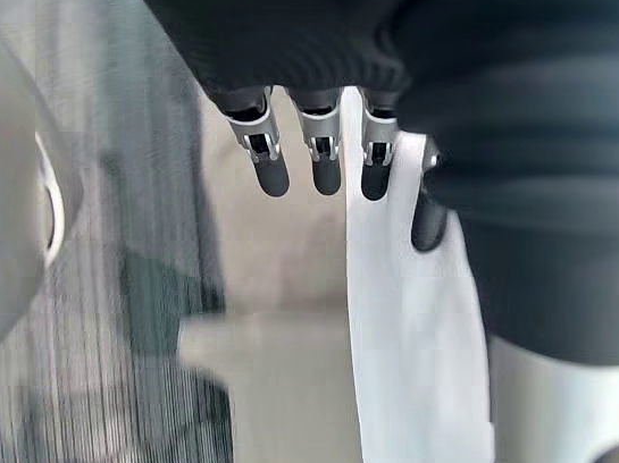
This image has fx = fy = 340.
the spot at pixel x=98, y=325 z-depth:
51.3 centimetres.
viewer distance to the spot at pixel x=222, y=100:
11.1 centimetres.
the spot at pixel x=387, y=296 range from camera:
16.4 centimetres.
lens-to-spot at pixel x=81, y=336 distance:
50.4 centimetres.
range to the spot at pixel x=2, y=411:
46.1 centimetres.
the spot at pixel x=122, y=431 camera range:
49.9 centimetres.
